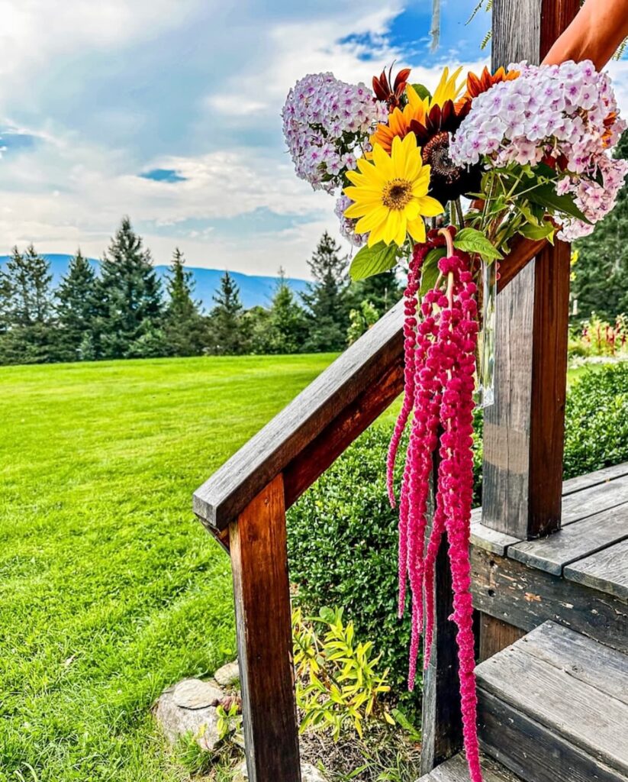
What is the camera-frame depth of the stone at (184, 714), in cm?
153.1
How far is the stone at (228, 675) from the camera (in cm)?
173.5
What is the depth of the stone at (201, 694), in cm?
164.1
